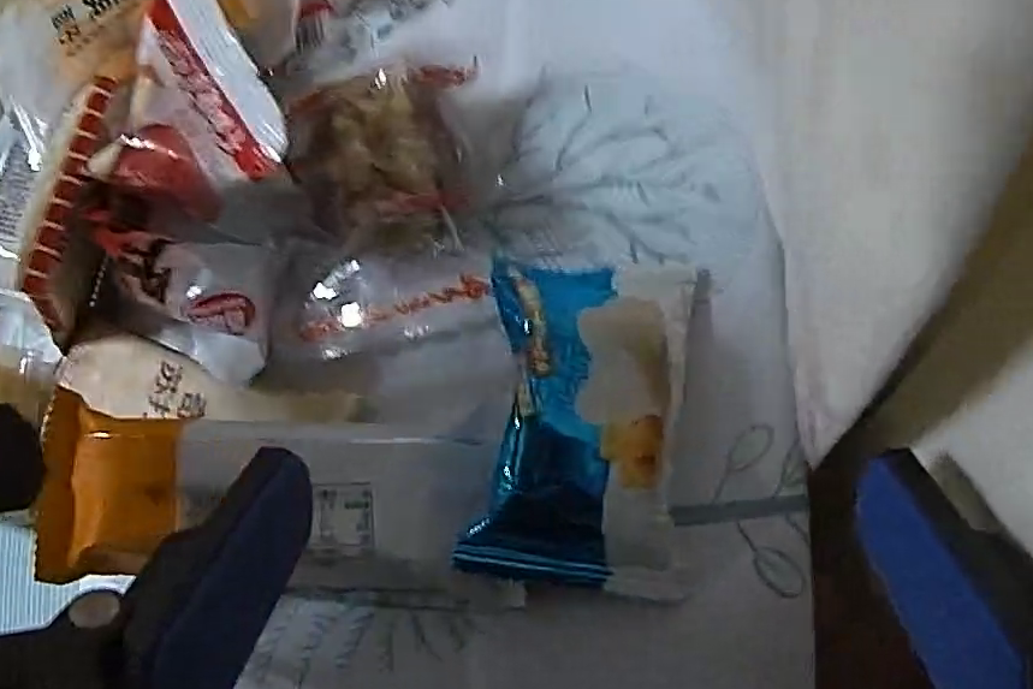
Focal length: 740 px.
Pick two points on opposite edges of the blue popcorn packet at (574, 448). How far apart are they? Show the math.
True span: about 7.4 cm
Endpoints: (569, 585), (582, 271)
Span in pixels = sqrt((582 - 569)^2 + (585 - 271)^2) = 314 px
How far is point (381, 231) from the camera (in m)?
0.191
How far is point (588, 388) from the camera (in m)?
0.159
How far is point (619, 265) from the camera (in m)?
0.195
